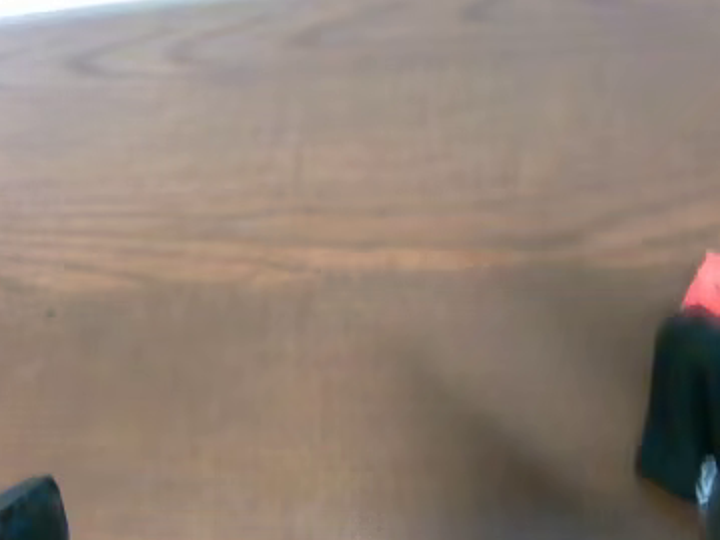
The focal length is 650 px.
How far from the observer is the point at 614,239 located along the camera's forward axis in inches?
13.38

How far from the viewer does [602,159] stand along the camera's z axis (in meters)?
0.378

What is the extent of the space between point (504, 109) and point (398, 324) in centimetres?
17.5

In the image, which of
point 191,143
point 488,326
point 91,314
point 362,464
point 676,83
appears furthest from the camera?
point 191,143

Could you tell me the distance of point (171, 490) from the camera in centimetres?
29.5

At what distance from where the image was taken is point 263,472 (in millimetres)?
292

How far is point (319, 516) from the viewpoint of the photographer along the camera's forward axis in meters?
0.275

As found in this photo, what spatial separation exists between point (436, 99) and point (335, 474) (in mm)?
263

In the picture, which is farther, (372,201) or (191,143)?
(191,143)

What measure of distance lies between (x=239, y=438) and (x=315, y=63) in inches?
11.74

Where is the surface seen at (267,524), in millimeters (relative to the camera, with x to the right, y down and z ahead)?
(-39, 110, 277)

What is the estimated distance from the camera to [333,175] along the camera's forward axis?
41.0cm

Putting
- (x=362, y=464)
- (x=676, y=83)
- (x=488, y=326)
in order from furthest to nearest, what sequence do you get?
1. (x=676, y=83)
2. (x=488, y=326)
3. (x=362, y=464)

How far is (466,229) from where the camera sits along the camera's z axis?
0.362 m

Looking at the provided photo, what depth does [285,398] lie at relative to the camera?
315mm

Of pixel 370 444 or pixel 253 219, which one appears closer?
pixel 370 444

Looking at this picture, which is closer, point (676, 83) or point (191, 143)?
point (676, 83)

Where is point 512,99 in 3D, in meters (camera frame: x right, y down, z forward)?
(0.100, -0.111, 0.426)

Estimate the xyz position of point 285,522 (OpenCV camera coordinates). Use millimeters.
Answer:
(-32, 109, 276)

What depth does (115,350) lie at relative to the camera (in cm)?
35.2

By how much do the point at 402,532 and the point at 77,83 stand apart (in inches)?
17.48

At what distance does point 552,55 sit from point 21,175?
0.380 m

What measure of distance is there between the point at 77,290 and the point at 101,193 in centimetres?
8.1
